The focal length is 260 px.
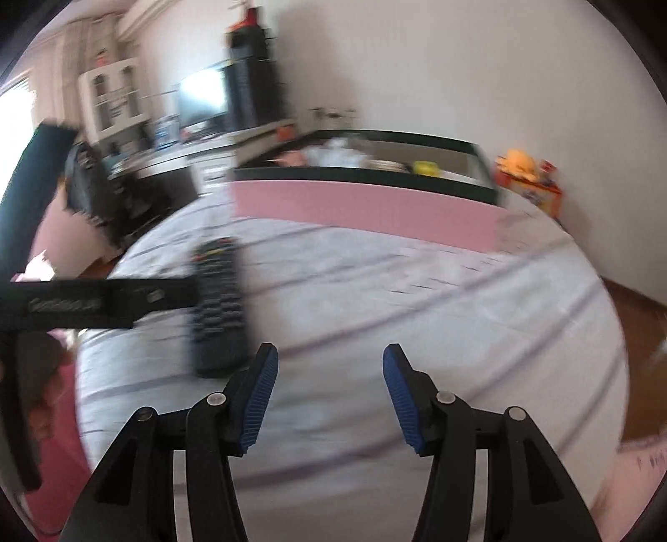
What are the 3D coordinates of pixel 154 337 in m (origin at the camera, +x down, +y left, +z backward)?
(0.037, 0.126, -0.153)

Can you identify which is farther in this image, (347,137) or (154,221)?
(154,221)

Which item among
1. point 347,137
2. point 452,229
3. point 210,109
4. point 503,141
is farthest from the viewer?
point 210,109

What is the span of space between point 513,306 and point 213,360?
0.199 metres

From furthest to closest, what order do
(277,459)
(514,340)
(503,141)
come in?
(503,141) → (514,340) → (277,459)

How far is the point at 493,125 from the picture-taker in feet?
2.854

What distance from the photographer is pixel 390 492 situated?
0.079m

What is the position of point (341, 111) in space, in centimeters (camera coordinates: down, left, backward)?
(-91.8, -6.8, -113.1)

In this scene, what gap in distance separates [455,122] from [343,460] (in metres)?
1.363

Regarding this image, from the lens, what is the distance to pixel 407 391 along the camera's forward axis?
8.0 centimetres

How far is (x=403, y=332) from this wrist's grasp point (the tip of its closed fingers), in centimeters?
4.7

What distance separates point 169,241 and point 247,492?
10.79 inches

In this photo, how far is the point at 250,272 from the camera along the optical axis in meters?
0.201

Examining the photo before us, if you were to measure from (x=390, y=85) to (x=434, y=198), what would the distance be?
1191mm

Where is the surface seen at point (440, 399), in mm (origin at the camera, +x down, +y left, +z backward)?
(37, -37, -73)

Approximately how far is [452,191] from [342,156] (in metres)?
0.136

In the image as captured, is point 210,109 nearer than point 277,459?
No

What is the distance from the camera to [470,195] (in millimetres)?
183

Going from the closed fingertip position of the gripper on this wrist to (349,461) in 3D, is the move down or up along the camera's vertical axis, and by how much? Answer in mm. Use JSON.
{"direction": "down", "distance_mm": 41}

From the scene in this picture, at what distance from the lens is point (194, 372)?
0.434 ft

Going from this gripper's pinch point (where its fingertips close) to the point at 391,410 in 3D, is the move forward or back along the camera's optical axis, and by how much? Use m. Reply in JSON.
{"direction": "back", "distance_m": 0.018}

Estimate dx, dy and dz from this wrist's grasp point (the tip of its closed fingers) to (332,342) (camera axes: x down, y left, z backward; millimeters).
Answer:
(-4, -1, -17)

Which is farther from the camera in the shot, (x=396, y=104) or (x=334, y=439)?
(x=396, y=104)

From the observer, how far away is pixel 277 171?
0.241 meters

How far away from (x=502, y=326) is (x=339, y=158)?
23.7 cm

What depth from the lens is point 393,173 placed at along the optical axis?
0.200 meters

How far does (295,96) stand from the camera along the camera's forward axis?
1145 millimetres
